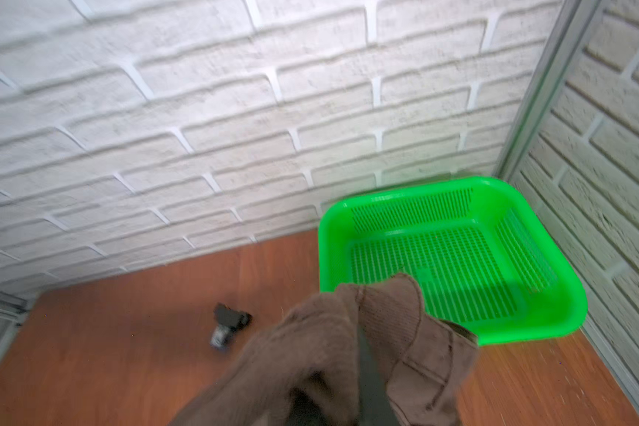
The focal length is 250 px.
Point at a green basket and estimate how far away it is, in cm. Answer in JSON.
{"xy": [459, 233], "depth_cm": 53.0}
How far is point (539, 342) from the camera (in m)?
0.40
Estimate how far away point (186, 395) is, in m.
0.43
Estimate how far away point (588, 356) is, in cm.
38.0
